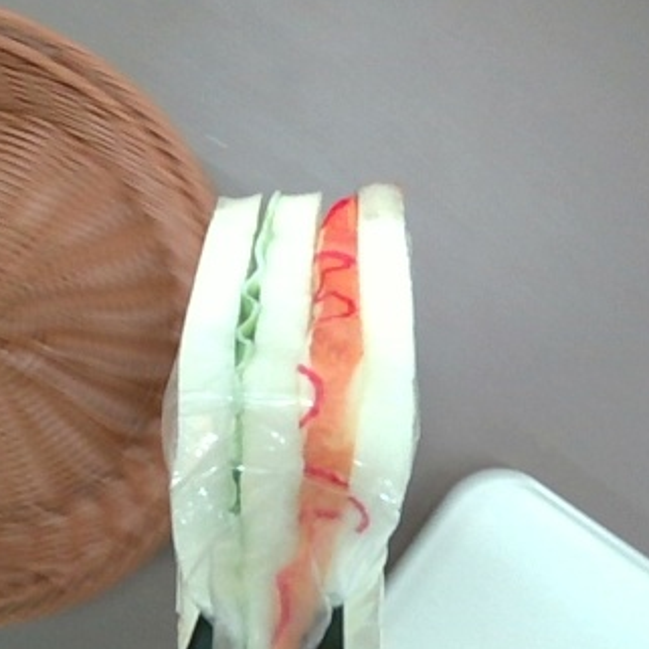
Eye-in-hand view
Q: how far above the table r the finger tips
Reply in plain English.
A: I'd estimate 26.1 cm.
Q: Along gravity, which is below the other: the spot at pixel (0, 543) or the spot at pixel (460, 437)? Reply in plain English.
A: The spot at pixel (460, 437) is lower.
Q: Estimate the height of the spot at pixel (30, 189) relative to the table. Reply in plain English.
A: It's 1.5 cm up.
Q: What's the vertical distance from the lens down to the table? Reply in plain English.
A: The camera is at 41.7 cm.
